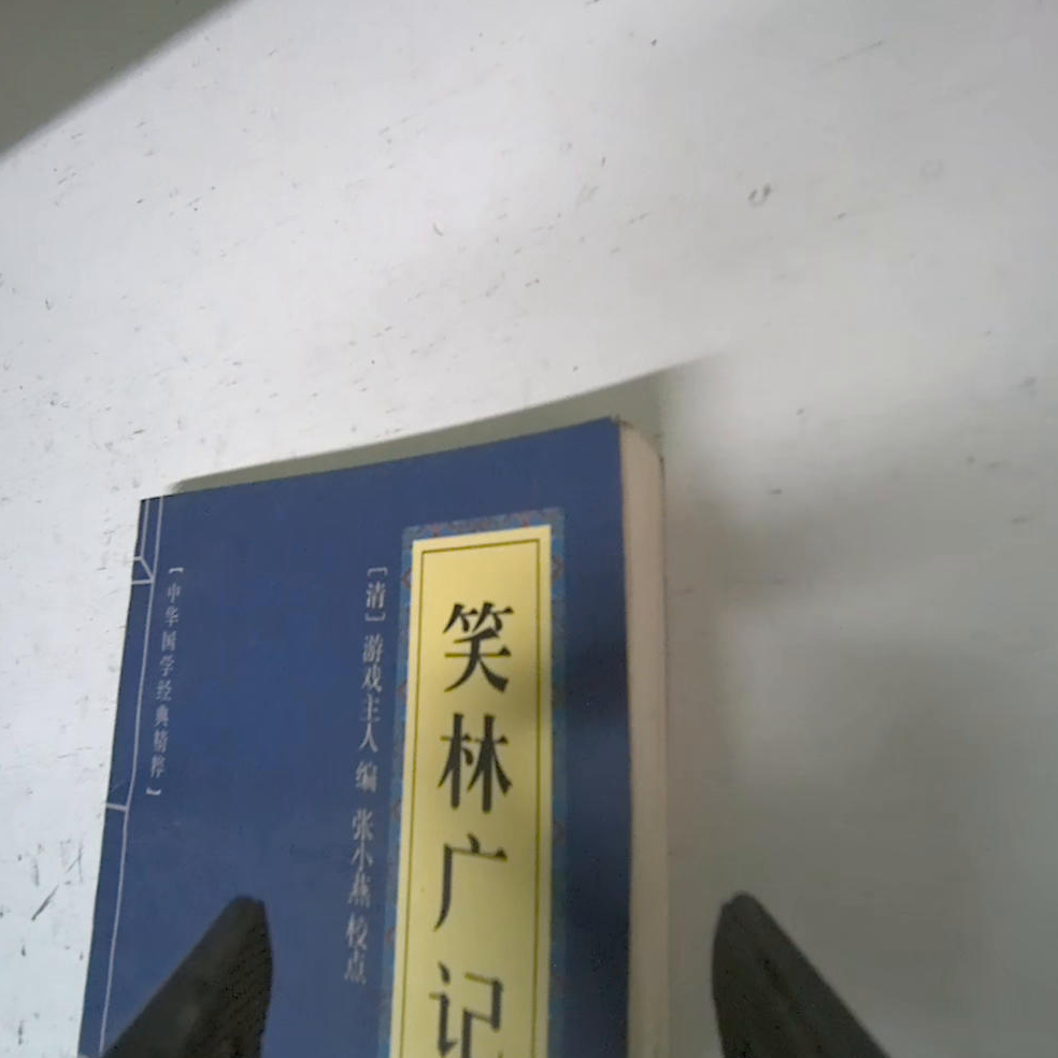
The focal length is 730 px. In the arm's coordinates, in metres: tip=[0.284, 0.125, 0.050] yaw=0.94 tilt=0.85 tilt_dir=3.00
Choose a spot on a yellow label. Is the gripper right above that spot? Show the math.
Yellow label: at (470, 997)
Spot straight below the gripper: (550, 895)
Offset right in the image: about -0.015 m
Offset up in the image: about -0.016 m
Image right, in the arm's axes = (cos(yaw), sin(yaw)) = (cos(0.94), sin(0.94)) = (0.590, 0.808)
Image up, in the arm's axes = (-sin(yaw), cos(yaw)) = (-0.808, 0.590)
Move = offset right * image right + offset up * image up = -0.015 * (0.590, 0.808) + (-0.016) * (-0.808, 0.590) = (0.004, -0.022) m
Target = tip + move = (0.284, 0.125) + (0.004, -0.022) = (0.288, 0.103) m
Length of the move = sqrt(0.004^2 + (-0.022)^2) = 0.022 m
Lined up (within 0.02 m)? 0.022 >= 0.02, so no
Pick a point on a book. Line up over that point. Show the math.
Book: at (391, 701)
Spot straight below the gripper: (550, 895)
Offset right in the image: about -0.032 m
Offset up in the image: about 0.029 m
Image right, in the arm's axes = (cos(yaw), sin(yaw)) = (cos(0.94), sin(0.94)) = (0.590, 0.808)
Image up, in the arm's axes = (-sin(yaw), cos(yaw)) = (-0.808, 0.590)
Move = offset right * image right + offset up * image up = -0.032 * (0.590, 0.808) + 0.029 * (-0.808, 0.590) = (-0.042, -0.009) m
Target = tip + move = (0.284, 0.125) + (-0.042, -0.009) = (0.242, 0.116) m
Length of the move = sqrt((-0.042)^2 + (-0.009)^2) = 0.043 m
Lined up before the move (within 0.02 m)? 0.043 >= 0.02, so no
